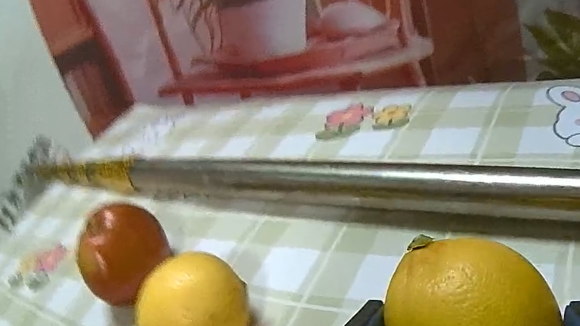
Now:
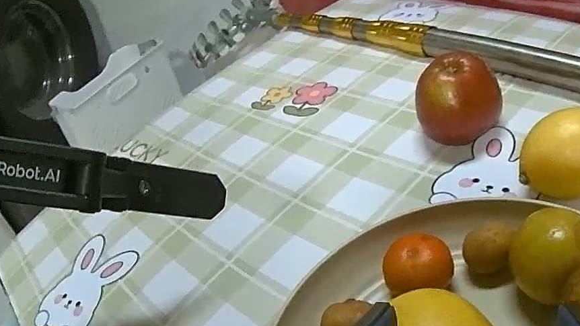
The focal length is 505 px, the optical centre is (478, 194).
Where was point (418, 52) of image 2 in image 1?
[131, 190]
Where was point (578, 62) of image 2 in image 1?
[247, 167]
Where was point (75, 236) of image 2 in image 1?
out of view
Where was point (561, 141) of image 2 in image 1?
[155, 307]
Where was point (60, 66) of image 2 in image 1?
out of view
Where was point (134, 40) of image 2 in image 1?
out of view
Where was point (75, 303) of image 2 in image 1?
out of view
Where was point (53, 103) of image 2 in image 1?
out of view
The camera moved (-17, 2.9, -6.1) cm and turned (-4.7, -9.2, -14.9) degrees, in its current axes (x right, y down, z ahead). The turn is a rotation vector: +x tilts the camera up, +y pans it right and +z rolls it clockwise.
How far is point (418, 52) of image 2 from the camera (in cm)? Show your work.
In image 1: (131, 190)
Lens distortion: too large to triangulate
Depth ≈ 46.4 cm
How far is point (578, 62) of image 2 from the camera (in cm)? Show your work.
In image 1: (247, 167)
Lens distortion: too large to triangulate
Depth ≈ 38.8 cm
